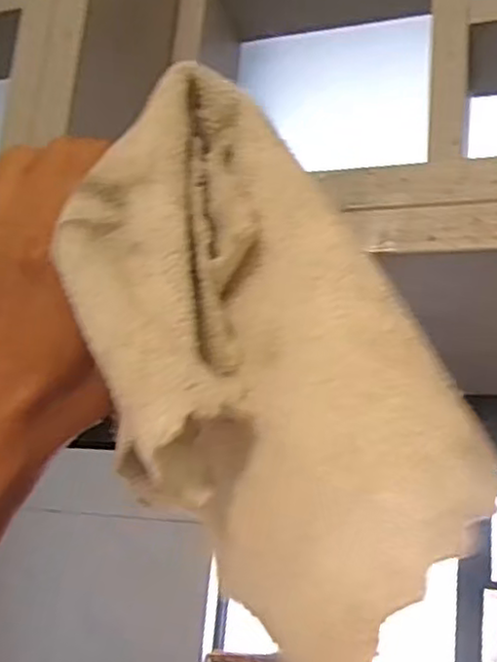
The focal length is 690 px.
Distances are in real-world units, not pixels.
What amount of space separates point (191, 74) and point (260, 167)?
0.048 meters

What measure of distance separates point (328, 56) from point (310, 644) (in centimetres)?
231.5

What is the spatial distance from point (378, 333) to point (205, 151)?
0.101m

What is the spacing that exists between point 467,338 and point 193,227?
313 millimetres

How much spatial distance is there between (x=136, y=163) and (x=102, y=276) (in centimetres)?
4.2

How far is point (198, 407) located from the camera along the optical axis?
16.0 cm

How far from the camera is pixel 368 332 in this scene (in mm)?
167

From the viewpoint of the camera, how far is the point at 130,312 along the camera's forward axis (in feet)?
0.613

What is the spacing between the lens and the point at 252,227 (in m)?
0.209

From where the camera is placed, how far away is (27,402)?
248 millimetres

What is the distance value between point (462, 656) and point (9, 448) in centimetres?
224.7

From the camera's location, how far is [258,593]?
247.3cm

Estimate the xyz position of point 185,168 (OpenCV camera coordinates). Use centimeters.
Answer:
(-1.9, -4.9, 22.2)

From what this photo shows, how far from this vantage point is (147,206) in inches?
8.22

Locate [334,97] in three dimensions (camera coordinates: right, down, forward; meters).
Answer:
(0.059, -0.154, 0.484)

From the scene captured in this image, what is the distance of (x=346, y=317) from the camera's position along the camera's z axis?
172 mm

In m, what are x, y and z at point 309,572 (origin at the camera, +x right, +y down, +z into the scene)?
(0.227, 0.896, 2.476)

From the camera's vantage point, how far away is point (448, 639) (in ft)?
7.000
